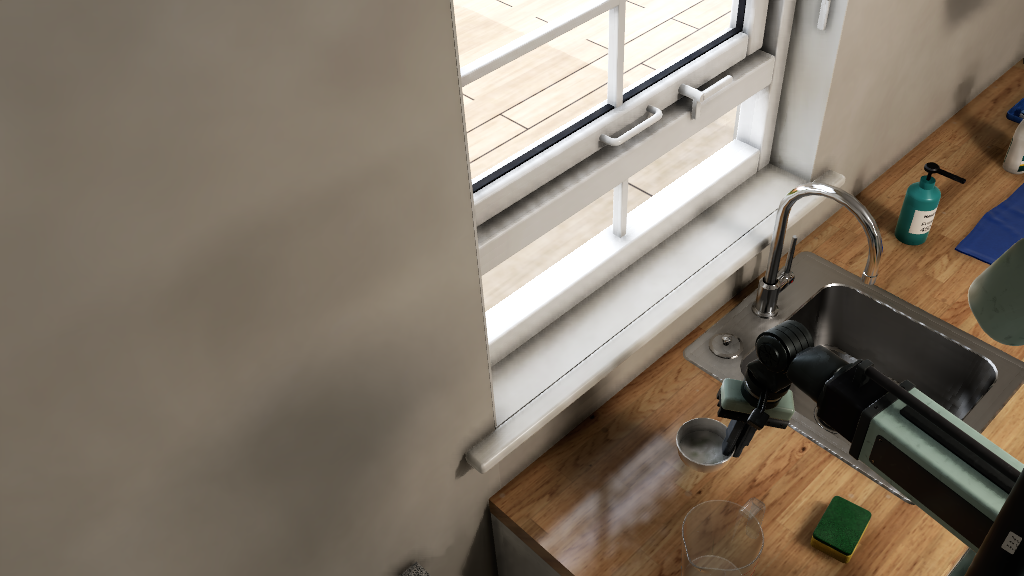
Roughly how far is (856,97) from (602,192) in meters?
0.673

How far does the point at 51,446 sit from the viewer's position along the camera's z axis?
0.912m

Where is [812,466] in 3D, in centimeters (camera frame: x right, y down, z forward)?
(52.8, 31.3, 161.9)

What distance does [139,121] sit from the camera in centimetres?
81.2

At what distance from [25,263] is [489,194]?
28.94 inches

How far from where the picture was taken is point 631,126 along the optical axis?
5.228ft

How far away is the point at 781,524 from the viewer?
153.8cm

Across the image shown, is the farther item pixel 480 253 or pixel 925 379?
pixel 925 379

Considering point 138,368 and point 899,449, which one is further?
point 899,449

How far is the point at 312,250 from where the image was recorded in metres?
1.031

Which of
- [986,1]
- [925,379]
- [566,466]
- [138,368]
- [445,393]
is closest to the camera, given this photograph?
[138,368]

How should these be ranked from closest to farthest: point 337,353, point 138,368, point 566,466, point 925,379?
point 138,368 < point 337,353 < point 566,466 < point 925,379

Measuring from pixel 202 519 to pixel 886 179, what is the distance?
1.752 meters

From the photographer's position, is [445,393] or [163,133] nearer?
[163,133]

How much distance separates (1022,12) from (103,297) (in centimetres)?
237.5

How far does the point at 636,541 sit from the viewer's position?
1529mm

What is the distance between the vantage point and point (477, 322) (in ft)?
4.344

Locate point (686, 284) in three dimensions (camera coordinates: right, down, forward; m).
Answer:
(0.326, -0.007, 1.722)

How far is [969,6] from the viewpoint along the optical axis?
6.845ft

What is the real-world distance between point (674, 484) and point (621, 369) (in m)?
0.238

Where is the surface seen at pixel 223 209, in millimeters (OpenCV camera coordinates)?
(-288, -78, 920)

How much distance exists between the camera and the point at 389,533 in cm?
143.1

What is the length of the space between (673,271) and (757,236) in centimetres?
19.8
